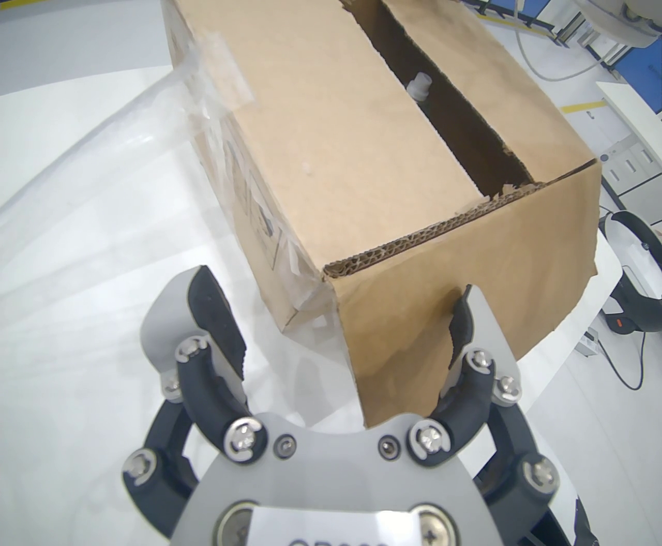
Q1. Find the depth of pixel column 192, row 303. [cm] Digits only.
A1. 8.7

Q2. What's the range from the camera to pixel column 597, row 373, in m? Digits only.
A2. 1.194

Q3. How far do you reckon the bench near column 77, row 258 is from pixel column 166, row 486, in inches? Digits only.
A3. 9.6

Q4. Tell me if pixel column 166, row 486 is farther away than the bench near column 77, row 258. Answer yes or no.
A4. No.

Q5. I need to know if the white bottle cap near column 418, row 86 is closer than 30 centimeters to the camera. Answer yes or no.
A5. Yes.

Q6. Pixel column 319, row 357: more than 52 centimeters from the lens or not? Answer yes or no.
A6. No.

